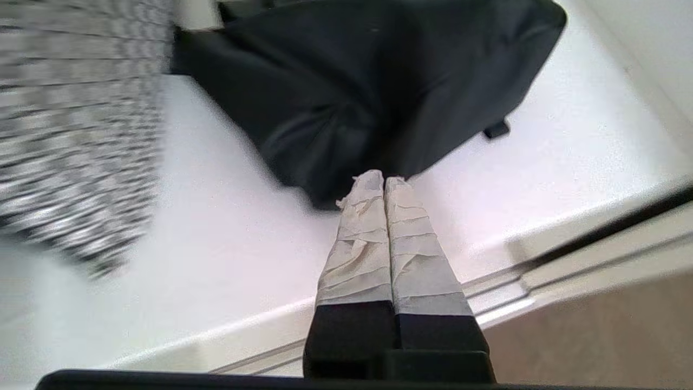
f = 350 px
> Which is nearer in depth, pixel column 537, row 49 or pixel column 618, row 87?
Pixel column 537, row 49
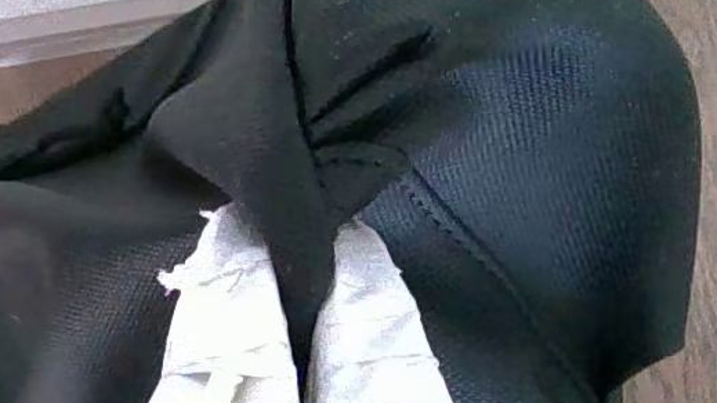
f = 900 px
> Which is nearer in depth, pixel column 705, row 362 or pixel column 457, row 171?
Pixel column 457, row 171
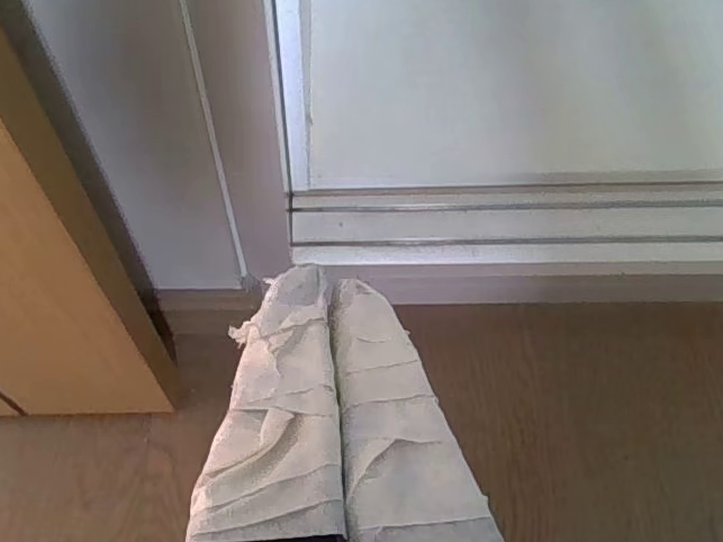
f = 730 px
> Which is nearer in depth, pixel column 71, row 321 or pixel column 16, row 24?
Pixel column 16, row 24
